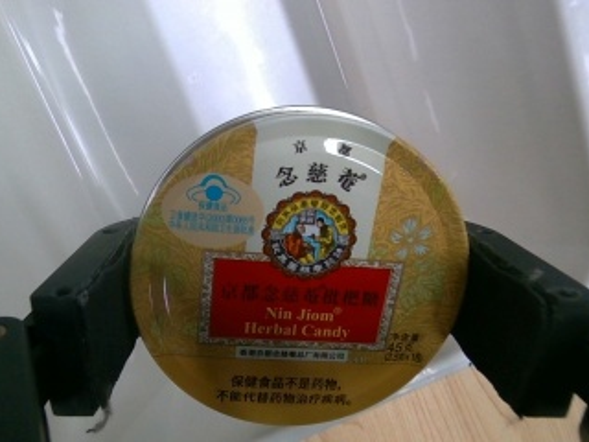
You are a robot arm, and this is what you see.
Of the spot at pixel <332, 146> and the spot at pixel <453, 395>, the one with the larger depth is the spot at pixel <453, 395>.
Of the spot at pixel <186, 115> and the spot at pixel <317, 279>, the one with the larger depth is the spot at pixel <186, 115>.
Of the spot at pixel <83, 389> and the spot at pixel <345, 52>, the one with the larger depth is the spot at pixel <345, 52>.
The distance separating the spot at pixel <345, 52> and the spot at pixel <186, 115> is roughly 8.9 cm.
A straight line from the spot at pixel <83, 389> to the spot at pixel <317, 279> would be 4.7 cm long.
